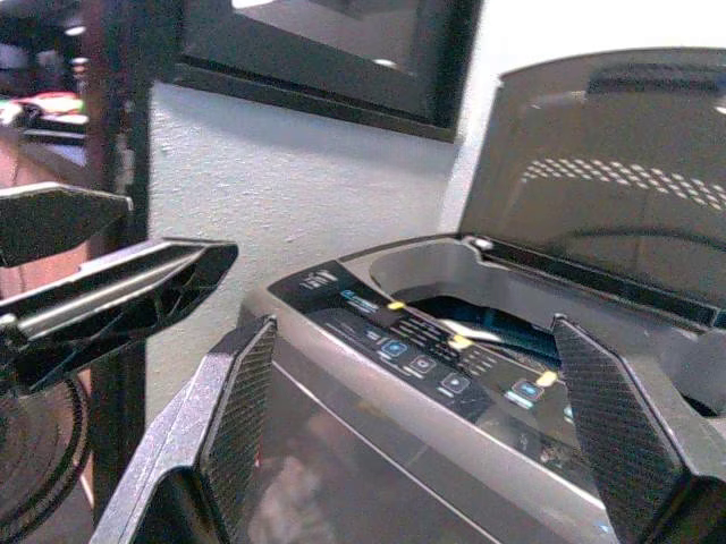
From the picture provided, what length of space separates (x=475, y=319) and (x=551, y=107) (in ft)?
1.02

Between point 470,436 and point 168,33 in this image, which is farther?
point 168,33

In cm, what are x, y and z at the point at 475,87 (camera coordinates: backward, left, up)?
(-81.3, -20.4, 32.3)

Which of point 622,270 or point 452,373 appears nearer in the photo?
point 452,373

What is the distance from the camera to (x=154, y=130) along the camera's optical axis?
51.3 centimetres

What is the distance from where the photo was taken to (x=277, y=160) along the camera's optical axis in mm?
627

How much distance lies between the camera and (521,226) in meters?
0.67

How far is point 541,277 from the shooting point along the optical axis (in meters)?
0.59

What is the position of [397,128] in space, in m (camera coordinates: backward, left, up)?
(-0.752, -0.059, 0.231)

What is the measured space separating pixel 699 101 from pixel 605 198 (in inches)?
5.59

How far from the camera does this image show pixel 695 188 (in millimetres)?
526

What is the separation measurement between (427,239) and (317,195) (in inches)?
7.06

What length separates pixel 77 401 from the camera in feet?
2.18

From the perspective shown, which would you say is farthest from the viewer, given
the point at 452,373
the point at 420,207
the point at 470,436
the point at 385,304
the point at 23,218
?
the point at 420,207

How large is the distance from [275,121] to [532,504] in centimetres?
52.6

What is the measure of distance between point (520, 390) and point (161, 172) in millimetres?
450

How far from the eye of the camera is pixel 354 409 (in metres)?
0.34

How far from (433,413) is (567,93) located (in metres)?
0.51

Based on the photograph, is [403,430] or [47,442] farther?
[47,442]

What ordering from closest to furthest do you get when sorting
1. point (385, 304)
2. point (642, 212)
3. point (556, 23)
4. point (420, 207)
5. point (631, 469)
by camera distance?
1. point (631, 469)
2. point (385, 304)
3. point (642, 212)
4. point (556, 23)
5. point (420, 207)

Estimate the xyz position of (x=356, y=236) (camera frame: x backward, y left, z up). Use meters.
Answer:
(-0.774, 0.008, 0.055)

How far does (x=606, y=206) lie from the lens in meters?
0.59

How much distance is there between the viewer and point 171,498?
66 mm
